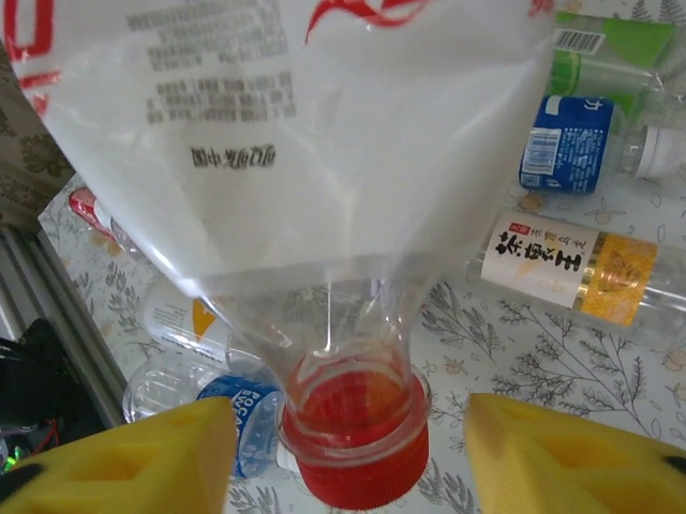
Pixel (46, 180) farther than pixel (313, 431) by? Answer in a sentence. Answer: Relative to pixel (313, 431), pixel (46, 180) is further back by 54.3 centimeters.
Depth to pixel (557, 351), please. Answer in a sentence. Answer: Looking through the camera, pixel (557, 351) is about 27.1 centimeters away.
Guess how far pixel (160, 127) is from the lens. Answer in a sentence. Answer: From the lens, pixel (160, 127) is about 6.2 centimeters away.
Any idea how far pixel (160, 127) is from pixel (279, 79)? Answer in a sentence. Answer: The straight-line distance between pixel (160, 127) and pixel (279, 79) is 1.9 centimeters.
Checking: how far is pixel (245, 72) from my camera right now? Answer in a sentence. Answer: From where the picture was taken, pixel (245, 72) is about 6.1 centimeters away.
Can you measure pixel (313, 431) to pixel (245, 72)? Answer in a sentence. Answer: Pixel (313, 431) and pixel (245, 72) are 6.3 centimeters apart.
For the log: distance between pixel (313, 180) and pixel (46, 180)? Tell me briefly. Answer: Straight-line distance, pixel (313, 180) to pixel (46, 180): 72.0 centimeters.
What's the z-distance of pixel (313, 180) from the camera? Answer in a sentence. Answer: From the viewpoint of this photo, pixel (313, 180) is 6.4 centimeters away.
